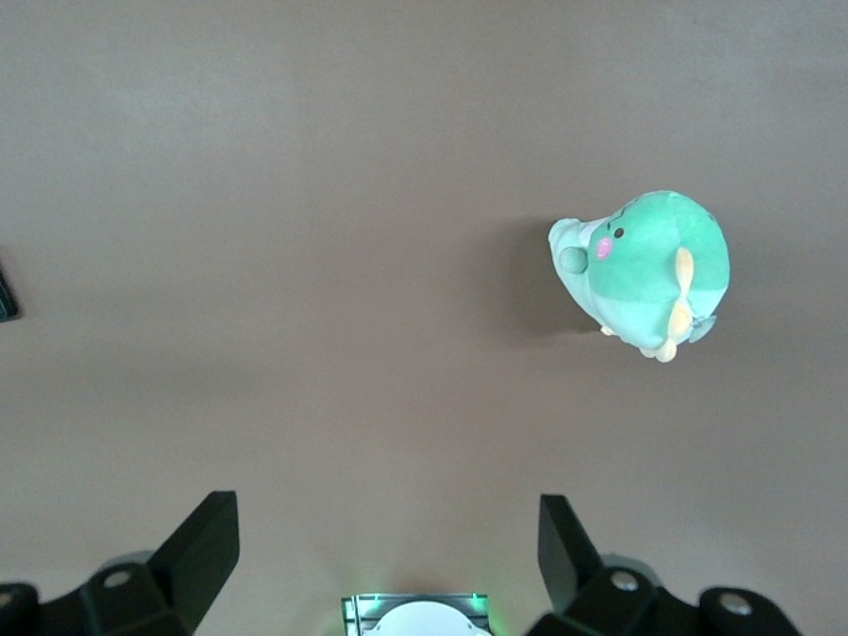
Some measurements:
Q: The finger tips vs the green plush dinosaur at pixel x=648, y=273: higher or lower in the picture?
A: lower
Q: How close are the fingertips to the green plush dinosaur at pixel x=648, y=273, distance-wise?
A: 29.4 cm
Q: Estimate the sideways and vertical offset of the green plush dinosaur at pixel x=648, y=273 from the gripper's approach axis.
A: 17.7 cm to the right and 6.9 cm up
